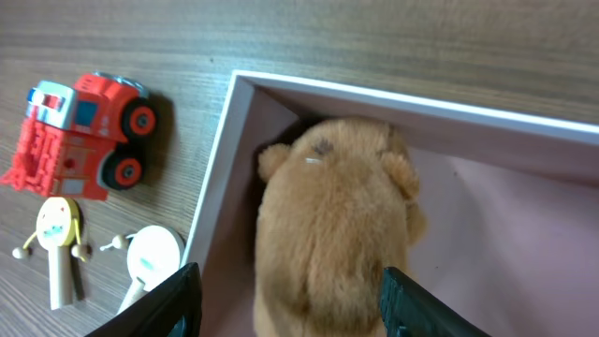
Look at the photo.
Input: If the gripper moves to the left, does it get farther from the brown plush toy @ x=342, y=223? True or false?
Output: true
Input: To get to the brown plush toy @ x=342, y=223, must the yellow drum rattle @ x=57, y=227 move right or left in the picture?
Output: right
Input: In camera depth, does carrying the brown plush toy @ x=342, y=223 to the yellow drum rattle @ x=57, y=227 take it farther from the lens or closer to the lens?
Output: farther
